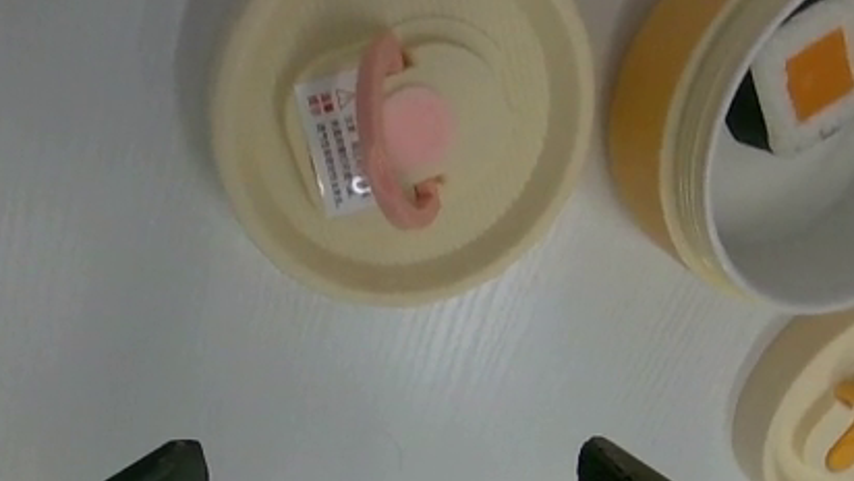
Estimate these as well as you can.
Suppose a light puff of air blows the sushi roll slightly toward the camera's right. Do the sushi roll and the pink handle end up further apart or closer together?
further apart

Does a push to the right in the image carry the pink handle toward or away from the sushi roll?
toward

